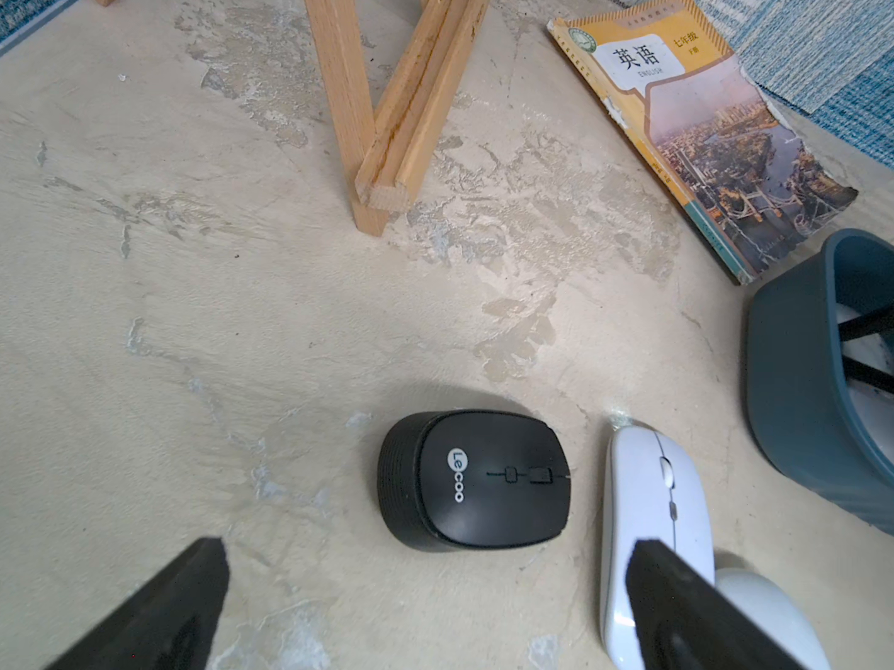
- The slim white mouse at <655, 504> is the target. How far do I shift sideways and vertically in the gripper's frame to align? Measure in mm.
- right 110 millimeters, down 83 millimeters
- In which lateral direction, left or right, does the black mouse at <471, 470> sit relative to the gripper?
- right
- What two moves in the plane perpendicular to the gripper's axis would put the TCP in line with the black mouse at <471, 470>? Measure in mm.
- right 17 millimeters, down 49 millimeters
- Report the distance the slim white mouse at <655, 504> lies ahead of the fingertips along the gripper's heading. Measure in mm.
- around 85 millimeters
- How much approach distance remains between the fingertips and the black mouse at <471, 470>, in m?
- around 0.073 meters
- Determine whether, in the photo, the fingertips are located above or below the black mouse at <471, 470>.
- below
